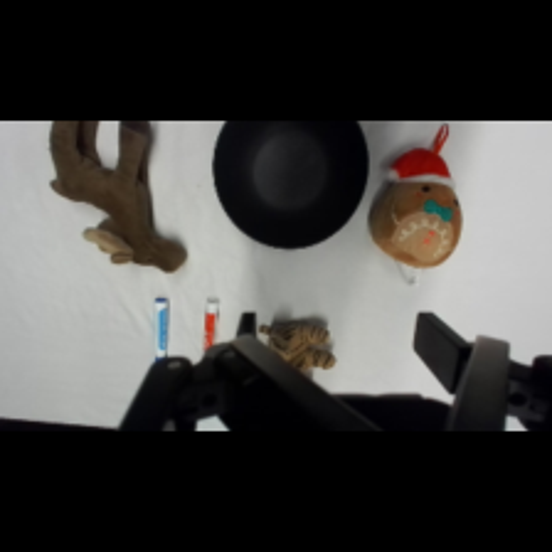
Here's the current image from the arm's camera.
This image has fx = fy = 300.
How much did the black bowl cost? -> The photo can't tell me that.
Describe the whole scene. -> Several objects are spread out on a white surface, including plush toys, a black bowl and two markers. One of the toys is round and brown with a red and white hat. Dark gripper parts are visible along the bottom of the view.
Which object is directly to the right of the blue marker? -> The red marker is directly to the right of the blue marker.
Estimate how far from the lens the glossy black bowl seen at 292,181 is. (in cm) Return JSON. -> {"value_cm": 39.0}
